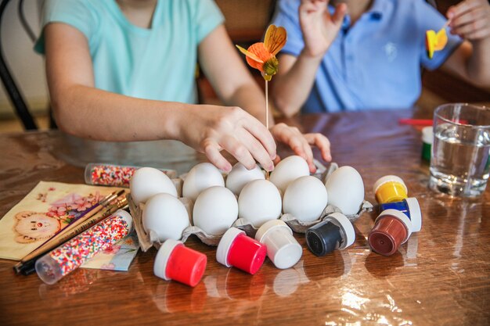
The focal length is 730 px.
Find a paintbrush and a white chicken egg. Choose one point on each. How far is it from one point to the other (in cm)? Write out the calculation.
Paintbrush: pixel (70, 234), depth ≈ 71.3 cm
White chicken egg: pixel (345, 190), depth ≈ 74.6 cm
Gap in the image plane ≈ 27.8 cm
Depth gap = 74.6 - 71.3 = 3.3 cm
Straight-line distance = √(gap in the image plane² + depth gap²) = √(27.8² + 3.3²) = 28.0 cm
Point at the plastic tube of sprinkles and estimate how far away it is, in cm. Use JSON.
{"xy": [83, 247], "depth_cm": 68.9}
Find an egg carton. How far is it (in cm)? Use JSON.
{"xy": [239, 223], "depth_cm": 71.2}
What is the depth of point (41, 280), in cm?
66.5
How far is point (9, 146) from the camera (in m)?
0.964
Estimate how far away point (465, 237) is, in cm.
75.0
